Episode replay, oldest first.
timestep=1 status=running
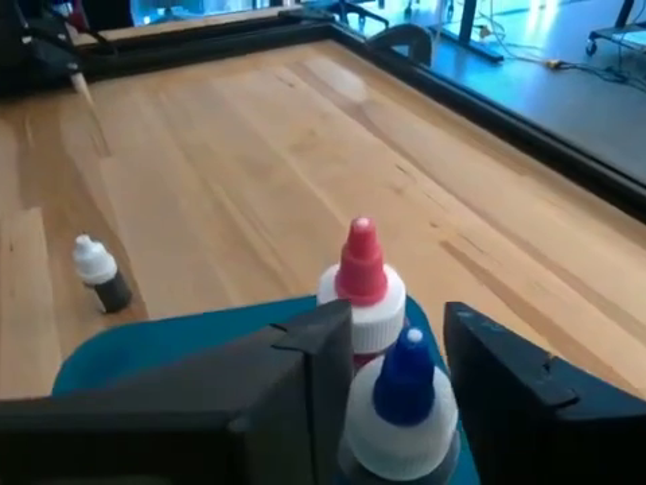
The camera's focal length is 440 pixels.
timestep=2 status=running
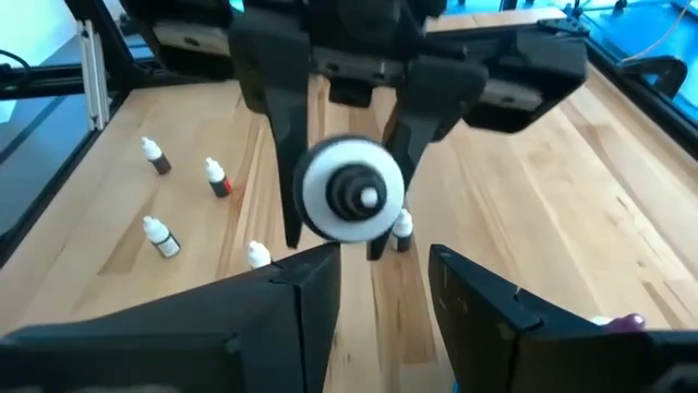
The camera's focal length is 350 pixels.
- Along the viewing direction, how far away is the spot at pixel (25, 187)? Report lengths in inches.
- 16 in.
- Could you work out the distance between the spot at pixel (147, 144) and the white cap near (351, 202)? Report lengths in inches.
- 15 in.
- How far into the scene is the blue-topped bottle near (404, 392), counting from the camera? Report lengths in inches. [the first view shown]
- 3 in.
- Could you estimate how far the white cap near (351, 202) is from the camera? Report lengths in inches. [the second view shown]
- 4 in.
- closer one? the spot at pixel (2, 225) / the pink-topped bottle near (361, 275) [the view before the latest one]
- The pink-topped bottle near (361, 275).
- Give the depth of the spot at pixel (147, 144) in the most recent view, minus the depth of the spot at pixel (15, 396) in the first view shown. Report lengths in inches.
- 7 in.
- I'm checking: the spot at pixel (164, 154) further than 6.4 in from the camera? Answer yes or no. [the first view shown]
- Yes.
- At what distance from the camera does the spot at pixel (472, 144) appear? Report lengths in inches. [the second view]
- 17 in.
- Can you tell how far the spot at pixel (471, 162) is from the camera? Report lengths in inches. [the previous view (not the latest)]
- 14 in.
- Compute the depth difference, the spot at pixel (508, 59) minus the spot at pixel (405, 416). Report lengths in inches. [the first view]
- 106 in.
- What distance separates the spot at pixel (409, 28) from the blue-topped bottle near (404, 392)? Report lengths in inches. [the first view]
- 20 in.
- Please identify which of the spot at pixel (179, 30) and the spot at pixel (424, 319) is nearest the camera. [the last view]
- The spot at pixel (179, 30).
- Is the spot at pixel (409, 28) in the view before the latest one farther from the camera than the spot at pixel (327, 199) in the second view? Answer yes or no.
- Yes.
